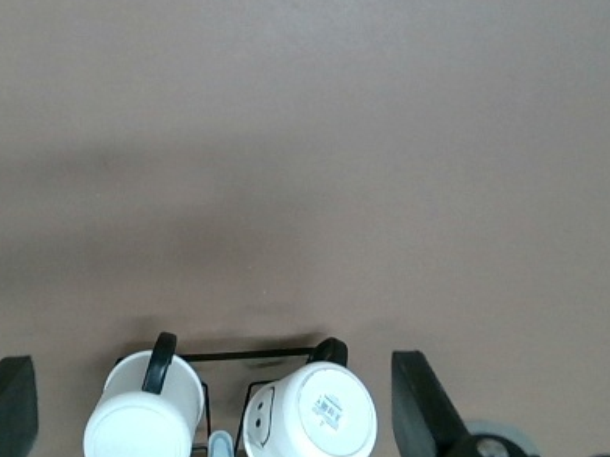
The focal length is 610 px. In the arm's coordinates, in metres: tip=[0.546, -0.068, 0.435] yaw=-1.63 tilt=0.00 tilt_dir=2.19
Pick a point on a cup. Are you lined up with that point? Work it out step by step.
Cup: pixel (308, 426)
Spot straight below the gripper: (241, 152)
Offset right in the picture: about 0.052 m
Offset up in the picture: about -0.196 m
Picture right, in the arm's axes = (cos(yaw), sin(yaw)) = (cos(-1.63), sin(-1.63)) = (-0.059, -0.998)
Picture up, in the arm's axes = (-sin(yaw), cos(yaw)) = (0.998, -0.059)
Move = offset right * picture right + offset up * picture up = 0.052 * (-0.059, -0.998) + (-0.196) * (0.998, -0.059) = (-0.199, -0.040) m
Goal = tip + move = (0.546, -0.068) + (-0.199, -0.040) = (0.347, -0.108) m
Length of the move = sqrt((-0.199)^2 + (-0.040)^2) = 0.203 m
Lined up (within 0.02 m)? 0.203 >= 0.02, so no
